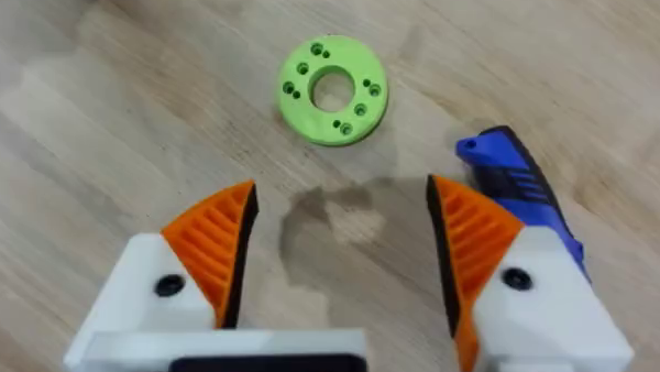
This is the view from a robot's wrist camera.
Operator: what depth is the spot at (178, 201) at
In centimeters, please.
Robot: 35.0
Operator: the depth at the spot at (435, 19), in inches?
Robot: 13.3
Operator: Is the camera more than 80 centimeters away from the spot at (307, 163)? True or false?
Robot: false
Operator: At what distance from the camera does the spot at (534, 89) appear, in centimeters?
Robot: 33.0
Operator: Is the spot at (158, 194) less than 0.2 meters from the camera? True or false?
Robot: false
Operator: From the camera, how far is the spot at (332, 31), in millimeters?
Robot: 346
